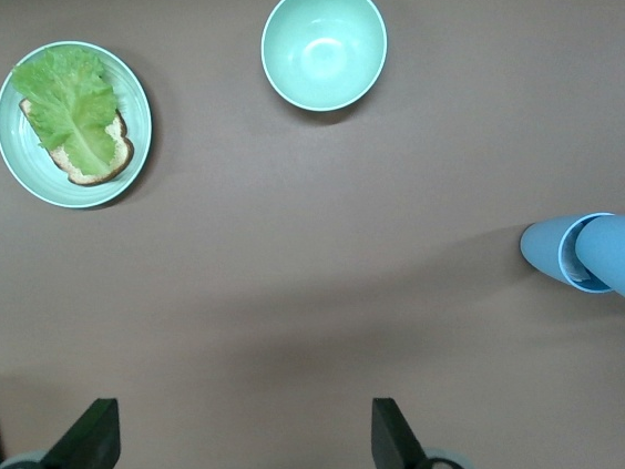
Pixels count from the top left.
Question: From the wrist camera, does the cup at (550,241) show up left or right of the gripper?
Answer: Right

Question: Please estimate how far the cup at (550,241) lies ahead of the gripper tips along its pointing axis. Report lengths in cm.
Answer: 28.4 cm

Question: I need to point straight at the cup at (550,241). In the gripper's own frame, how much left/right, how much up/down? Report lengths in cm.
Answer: Right by 29.7 cm and up by 4.2 cm

